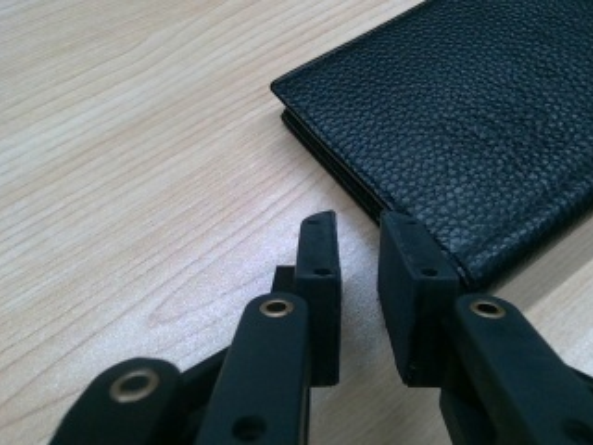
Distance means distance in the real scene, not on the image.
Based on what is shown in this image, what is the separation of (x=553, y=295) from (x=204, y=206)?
0.107 m

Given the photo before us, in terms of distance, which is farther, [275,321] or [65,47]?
[65,47]

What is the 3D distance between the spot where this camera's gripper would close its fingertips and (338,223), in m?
0.011

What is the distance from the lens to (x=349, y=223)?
118 millimetres

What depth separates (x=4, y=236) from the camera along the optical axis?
0.464 ft

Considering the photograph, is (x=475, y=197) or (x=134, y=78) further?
(x=134, y=78)

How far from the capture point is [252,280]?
11.9 centimetres

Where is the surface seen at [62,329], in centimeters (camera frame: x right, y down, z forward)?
(-6.8, 3.1, 12.0)

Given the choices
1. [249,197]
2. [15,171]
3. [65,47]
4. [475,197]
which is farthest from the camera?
[65,47]

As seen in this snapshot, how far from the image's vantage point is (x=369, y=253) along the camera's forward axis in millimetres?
117

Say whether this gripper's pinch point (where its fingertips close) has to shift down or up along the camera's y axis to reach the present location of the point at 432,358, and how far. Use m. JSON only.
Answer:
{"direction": "down", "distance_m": 0.018}

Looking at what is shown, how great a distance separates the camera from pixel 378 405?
97 millimetres

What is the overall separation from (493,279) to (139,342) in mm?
94

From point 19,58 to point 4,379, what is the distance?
0.154 m

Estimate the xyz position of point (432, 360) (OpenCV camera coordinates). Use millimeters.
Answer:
(26, 26, 74)

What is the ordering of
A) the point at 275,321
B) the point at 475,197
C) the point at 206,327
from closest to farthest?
the point at 275,321, the point at 475,197, the point at 206,327

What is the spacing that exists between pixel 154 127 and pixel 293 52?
6.5cm

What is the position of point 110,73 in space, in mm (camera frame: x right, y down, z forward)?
(-81, -65, 181)

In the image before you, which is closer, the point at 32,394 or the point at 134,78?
the point at 32,394

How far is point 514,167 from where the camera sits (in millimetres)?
95

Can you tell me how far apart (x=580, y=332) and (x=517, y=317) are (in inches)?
1.96

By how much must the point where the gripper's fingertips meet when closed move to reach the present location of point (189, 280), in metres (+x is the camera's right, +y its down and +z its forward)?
(-0.048, 0.010, 0.009)

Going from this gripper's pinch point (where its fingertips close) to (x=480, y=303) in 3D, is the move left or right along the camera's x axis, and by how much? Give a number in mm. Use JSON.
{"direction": "right", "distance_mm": 17}

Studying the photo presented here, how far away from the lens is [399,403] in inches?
3.79

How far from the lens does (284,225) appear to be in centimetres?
12.7

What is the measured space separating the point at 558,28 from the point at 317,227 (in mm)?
110

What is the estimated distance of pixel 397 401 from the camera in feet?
0.317
